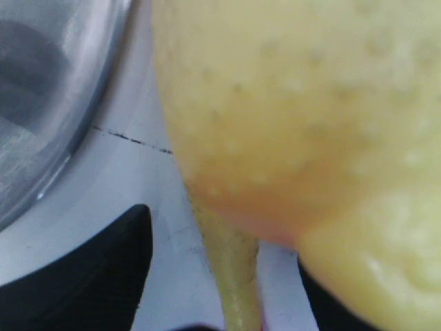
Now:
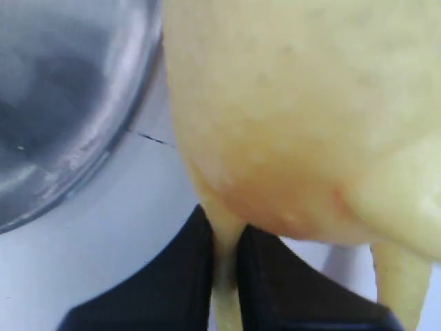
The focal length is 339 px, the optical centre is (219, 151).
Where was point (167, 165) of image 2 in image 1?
[146, 171]
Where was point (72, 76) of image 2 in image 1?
[22, 63]
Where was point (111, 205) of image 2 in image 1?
[82, 219]
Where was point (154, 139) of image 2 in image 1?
[129, 139]
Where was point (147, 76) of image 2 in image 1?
[115, 61]
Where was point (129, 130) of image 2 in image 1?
[98, 128]
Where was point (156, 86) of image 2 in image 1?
[127, 73]
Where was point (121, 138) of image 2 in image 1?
[88, 138]
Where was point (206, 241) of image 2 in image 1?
on the gripper
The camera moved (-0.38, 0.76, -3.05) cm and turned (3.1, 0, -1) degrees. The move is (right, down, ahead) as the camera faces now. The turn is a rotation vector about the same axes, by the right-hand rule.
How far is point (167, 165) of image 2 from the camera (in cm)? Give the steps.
Same point in image 1: (146, 171)
Lens distortion: small
With the camera's turn undone = (146, 171) rotated by (-3.1, 0, 1) degrees = (145, 188)
Shift in y = 188 - 165 = 23 px
Pixels from centre = 188 - 151 = 37 px
Depth = (focal length * move down - pixels from centre * move ahead) / shift = (339 * 0.76 - 37 * (-3.05)) / 23 = (257.64 - (-112.85)) / 23 = 370.49 / 23 = 16.1 cm
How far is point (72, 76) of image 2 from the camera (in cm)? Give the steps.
Same point in image 1: (22, 63)
Lens distortion: small
With the camera's turn undone = (22, 63) rotated by (-3.1, 0, 1) degrees = (26, 79)
Shift in x = 26 - 72 = -46 px
Pixels from centre = 26 - 219 = -193 px
Depth = (focal length * move right - pixels from centre * move ahead) / shift = (339 * (-0.38) - (-193) * (-3.05)) / (-46) = (-128.82 - 588.65) / (-46) = -717.47 / (-46) = 15.6 cm
